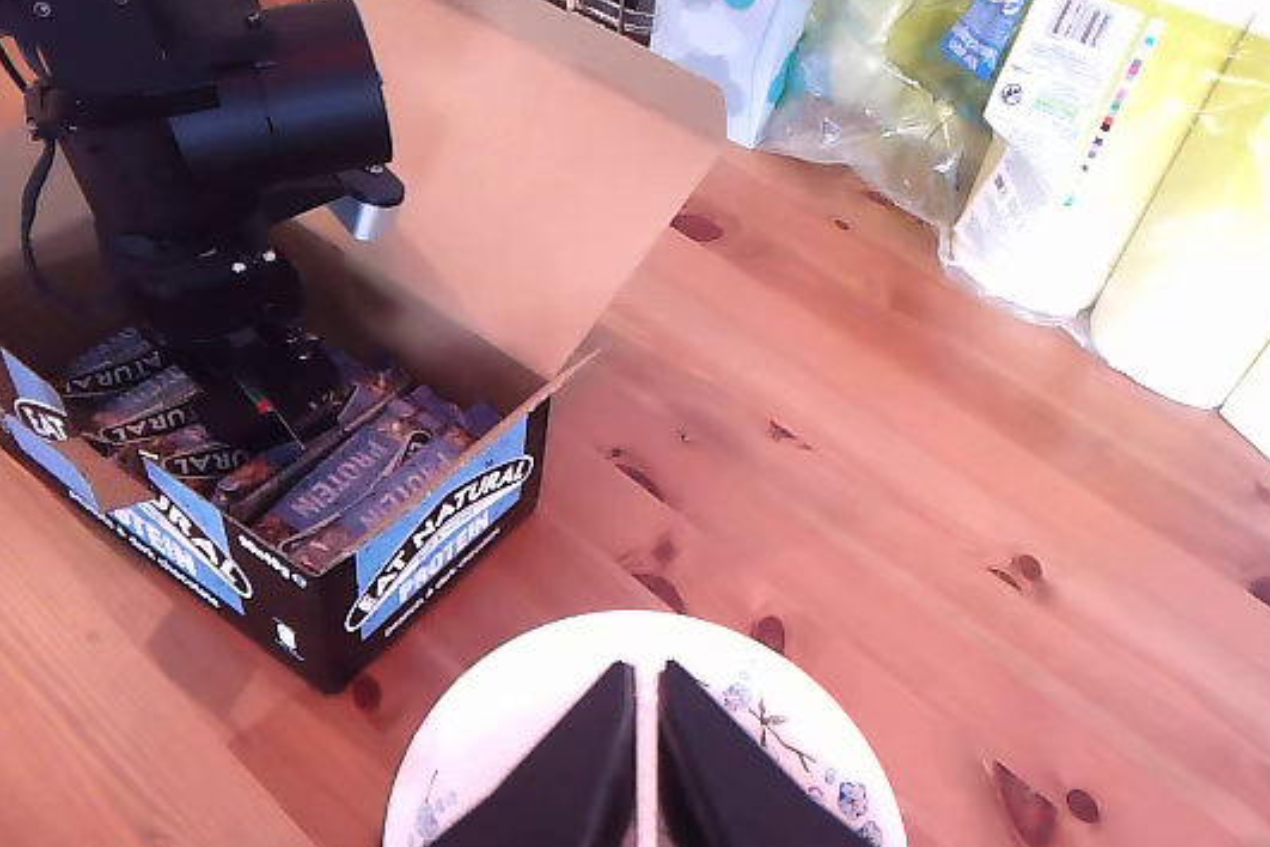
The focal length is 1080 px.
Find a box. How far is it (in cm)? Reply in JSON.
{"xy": [725, 17], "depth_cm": 75.0}
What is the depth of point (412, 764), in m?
0.414
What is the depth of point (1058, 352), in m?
0.686
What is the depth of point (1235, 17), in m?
0.552
